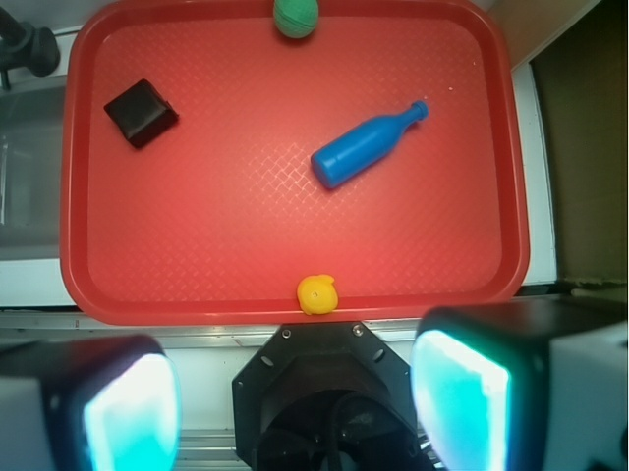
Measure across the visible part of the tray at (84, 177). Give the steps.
Physical size ≈ 41.2 cm
Edges: (63, 162), (522, 162)
Size in pixels = 522 − 63 = 459 px
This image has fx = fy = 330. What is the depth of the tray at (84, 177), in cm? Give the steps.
Distance from the camera = focal length × physical size ÷ size in pixels = 330 × 41.2 ÷ 459 = 29.6 cm
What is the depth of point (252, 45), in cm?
29.5
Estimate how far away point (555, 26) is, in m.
0.223
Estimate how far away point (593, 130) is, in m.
0.252
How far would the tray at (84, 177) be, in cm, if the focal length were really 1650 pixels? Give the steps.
Distance from the camera = focal length × physical size ÷ size in pixels = 1650 × 41.2 ÷ 459 = 148.1 cm
